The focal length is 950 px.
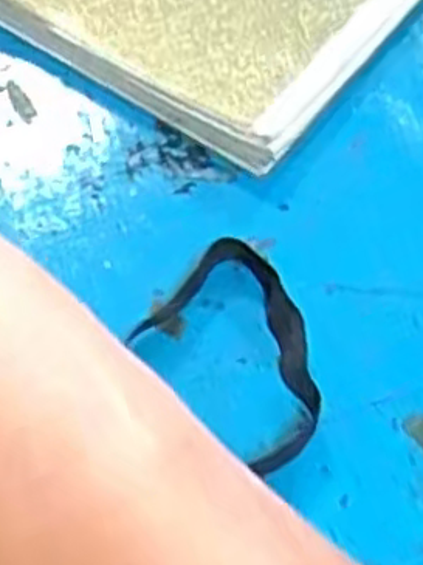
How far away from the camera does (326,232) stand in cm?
29.3

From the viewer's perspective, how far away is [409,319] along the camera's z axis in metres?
0.28

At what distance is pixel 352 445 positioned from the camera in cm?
26.0

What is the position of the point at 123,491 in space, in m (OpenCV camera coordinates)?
(-0.010, 0.023, 0.106)

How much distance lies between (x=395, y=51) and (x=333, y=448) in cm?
14.7

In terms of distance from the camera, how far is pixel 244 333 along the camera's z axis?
276 mm

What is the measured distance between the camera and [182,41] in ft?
1.02

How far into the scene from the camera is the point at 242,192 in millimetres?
299

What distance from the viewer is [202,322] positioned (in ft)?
0.92

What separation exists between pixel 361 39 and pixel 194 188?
0.08 m

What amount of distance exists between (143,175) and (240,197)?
0.107ft

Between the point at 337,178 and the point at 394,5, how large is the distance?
71 millimetres

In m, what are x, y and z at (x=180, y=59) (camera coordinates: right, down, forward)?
(-0.010, -0.074, 0.308)

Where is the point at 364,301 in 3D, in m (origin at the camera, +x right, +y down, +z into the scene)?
(0.044, 0.005, 0.282)

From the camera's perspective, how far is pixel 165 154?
0.31 metres

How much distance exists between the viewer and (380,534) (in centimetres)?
24.9

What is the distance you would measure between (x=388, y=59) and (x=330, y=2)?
28mm
